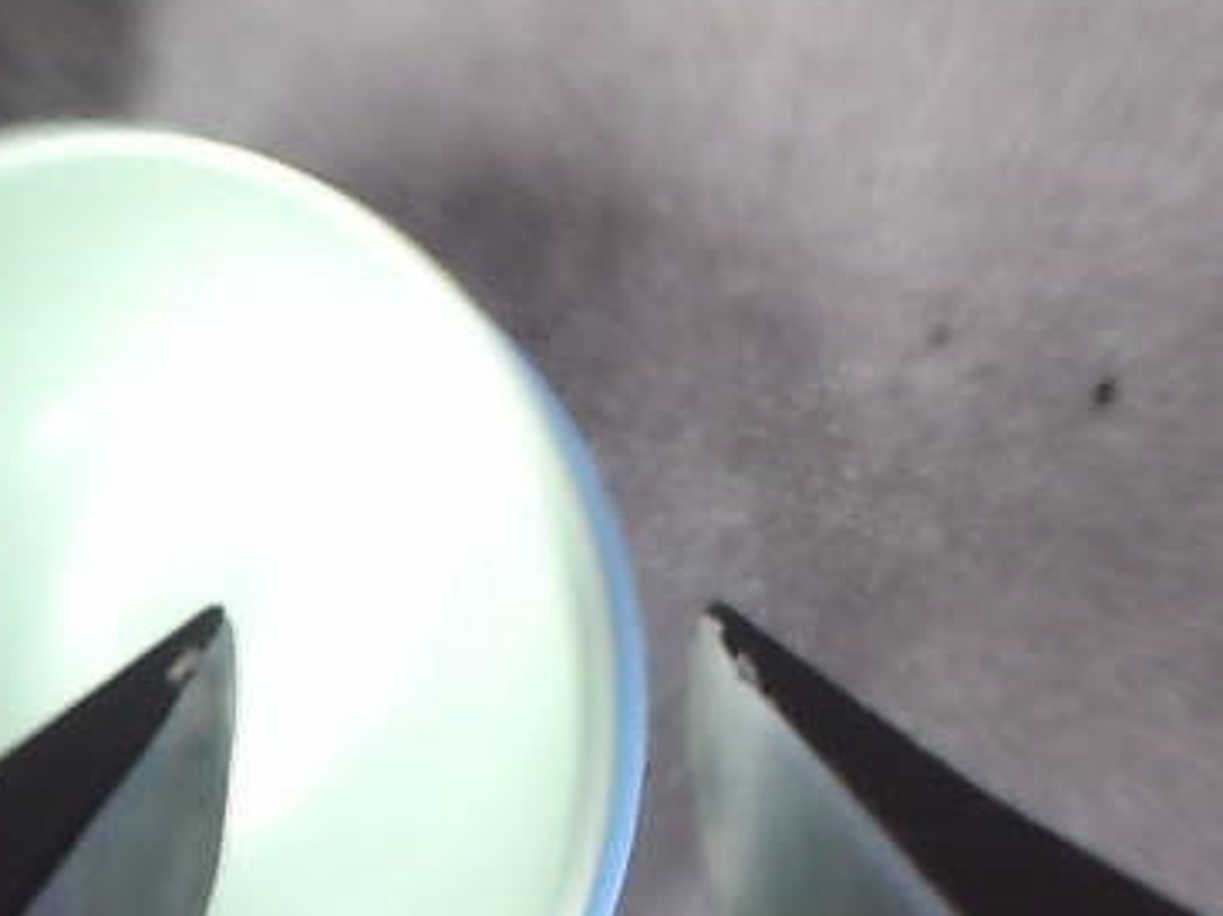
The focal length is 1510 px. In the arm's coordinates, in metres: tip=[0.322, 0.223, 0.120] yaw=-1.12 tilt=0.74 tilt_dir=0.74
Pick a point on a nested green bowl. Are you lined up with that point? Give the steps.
Nested green bowl: at (75, 564)
Where the gripper would land if it went straight down: (562, 703)
Error right in the image ≈ -0.084 m
Error up in the image ≈ 0.026 m
Image right, in the arm's axes = (cos(yaw), sin(yaw)) = (cos(-1.12), sin(-1.12)) = (0.436, -0.900)
Image up, in the arm's axes = (-sin(yaw), cos(yaw)) = (0.900, 0.436)
Move = error right × image right + error up × image up = -0.084 × (0.436, -0.900) + 0.026 × (0.900, 0.436) = (-0.013, 0.087) m
Goal = tip + move = (0.322, 0.223) + (-0.013, 0.087) = (0.309, 0.310) m
Distance to move = √((-0.013)² + 0.087²) = 0.088 m
Lined up (within 0.02 m)? 0.088 ≥ 0.02, so no
